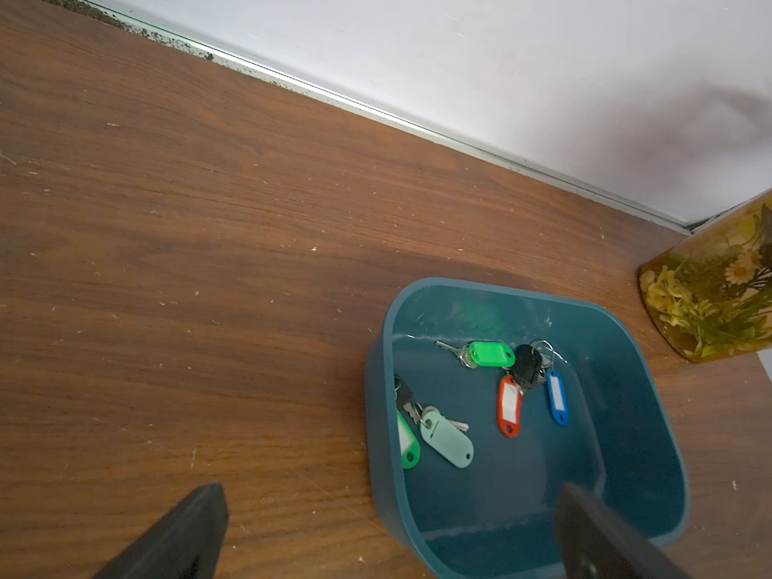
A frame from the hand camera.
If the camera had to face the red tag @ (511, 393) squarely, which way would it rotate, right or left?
right

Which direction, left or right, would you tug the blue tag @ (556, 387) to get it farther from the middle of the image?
right

